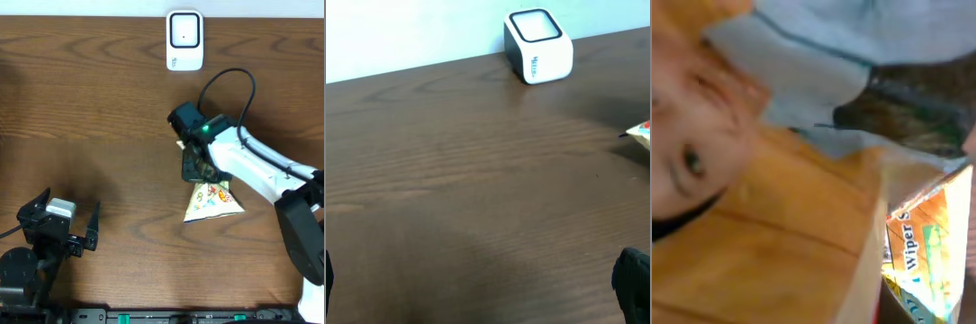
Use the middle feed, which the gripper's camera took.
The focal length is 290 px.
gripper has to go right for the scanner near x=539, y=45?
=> Yes.
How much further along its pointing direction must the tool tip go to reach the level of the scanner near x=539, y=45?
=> Around 403 mm to go.
